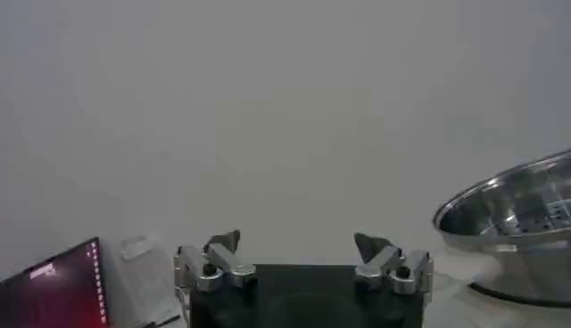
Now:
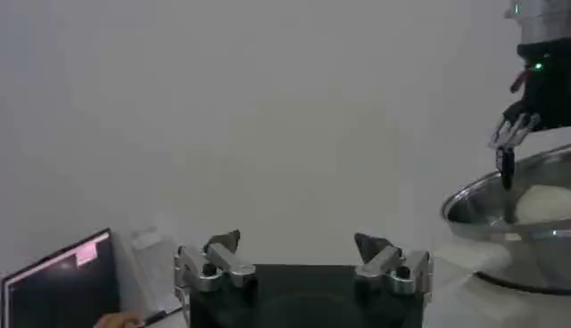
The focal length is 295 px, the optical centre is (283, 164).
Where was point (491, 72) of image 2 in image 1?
[480, 82]
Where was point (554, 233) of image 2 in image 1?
[543, 245]
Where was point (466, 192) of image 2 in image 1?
[457, 200]
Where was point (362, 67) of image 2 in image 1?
[355, 76]
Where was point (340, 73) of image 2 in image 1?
[333, 82]
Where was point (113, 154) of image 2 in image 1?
[103, 161]
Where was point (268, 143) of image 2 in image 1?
[261, 151]
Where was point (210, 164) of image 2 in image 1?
[202, 172]
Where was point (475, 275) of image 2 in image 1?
[469, 287]
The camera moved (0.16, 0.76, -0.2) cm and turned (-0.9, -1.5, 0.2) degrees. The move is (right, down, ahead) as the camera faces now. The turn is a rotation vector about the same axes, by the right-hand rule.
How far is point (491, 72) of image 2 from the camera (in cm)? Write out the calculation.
In image 1: (480, 82)
Lens distortion: small
Corrected for the turn = (480, 82) rotated by (0.9, 1.5, -0.2) degrees = (492, 75)
Shift in y = 75 - 72 = 3 px, too small to triangulate
Depth ≈ 64.2 cm
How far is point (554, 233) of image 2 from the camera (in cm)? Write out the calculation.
In image 1: (543, 245)
Lens distortion: small
Corrected for the turn = (543, 245) rotated by (0.9, 1.5, -0.2) degrees = (556, 241)
Shift in y = 241 - 233 = 8 px, too small to triangulate
Depth ≈ 27.8 cm
